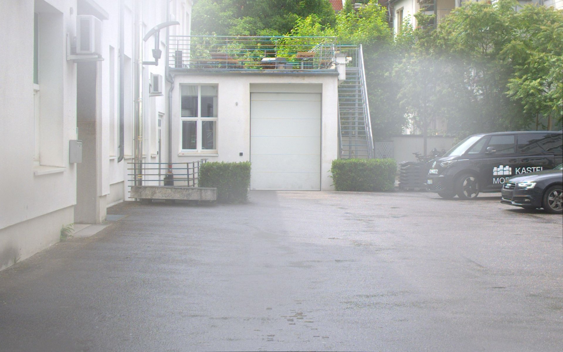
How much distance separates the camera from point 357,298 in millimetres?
9233

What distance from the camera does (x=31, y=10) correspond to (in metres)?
11.5

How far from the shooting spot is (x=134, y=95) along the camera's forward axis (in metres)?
24.9

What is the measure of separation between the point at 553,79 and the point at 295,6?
26083mm

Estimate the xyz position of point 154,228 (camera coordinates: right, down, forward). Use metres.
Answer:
(-1.98, 0.88, 15.93)

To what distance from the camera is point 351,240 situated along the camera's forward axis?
15014 mm

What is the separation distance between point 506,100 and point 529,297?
108ft

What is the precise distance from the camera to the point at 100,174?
1682cm

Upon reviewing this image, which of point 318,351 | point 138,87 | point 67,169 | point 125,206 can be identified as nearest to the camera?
point 318,351

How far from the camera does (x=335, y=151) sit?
3380 cm

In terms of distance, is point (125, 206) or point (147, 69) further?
point (147, 69)

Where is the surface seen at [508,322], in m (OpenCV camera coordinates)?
(1.85, 1.20, 8.09)

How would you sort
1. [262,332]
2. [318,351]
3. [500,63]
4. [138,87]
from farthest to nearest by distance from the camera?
[500,63], [138,87], [262,332], [318,351]

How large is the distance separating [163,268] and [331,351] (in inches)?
174

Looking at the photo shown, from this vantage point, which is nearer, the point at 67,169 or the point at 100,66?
the point at 67,169

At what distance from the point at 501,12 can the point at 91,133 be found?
26574mm

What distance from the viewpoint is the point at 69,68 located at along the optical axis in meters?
13.7

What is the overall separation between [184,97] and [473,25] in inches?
515

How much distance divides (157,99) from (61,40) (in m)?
14.2

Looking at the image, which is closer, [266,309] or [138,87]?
[266,309]

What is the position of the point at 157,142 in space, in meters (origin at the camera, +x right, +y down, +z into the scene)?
(-3.37, -0.82, 27.86)

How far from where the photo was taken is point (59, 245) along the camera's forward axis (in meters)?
13.1

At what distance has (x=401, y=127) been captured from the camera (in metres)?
44.5
